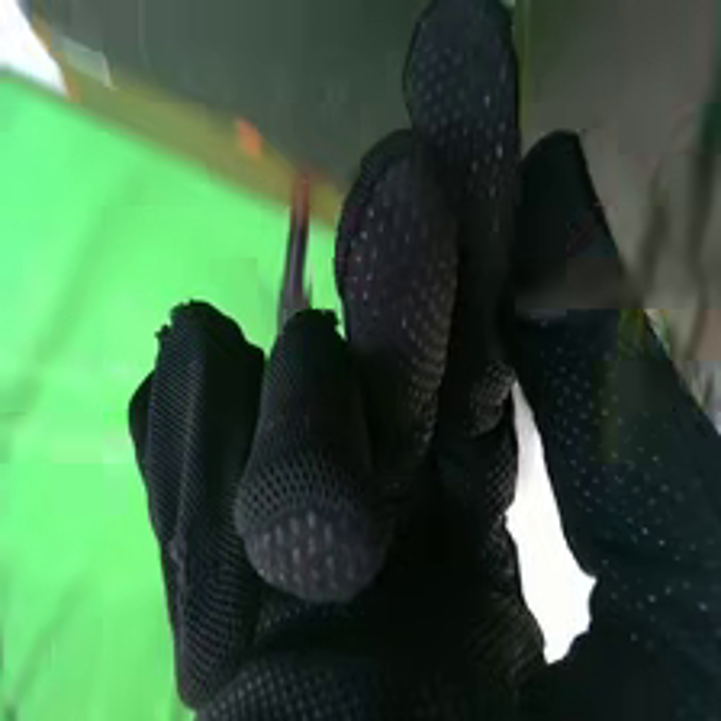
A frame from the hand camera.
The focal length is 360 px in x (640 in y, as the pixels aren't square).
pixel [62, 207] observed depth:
974 millimeters
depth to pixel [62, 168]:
969 millimeters
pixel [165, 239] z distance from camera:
1070 millimeters
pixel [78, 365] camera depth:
1009 millimeters
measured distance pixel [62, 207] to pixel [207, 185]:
368 millimeters
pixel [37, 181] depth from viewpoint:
954 millimeters
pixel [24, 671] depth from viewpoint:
1017 millimeters
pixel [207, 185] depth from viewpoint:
1102 millimeters
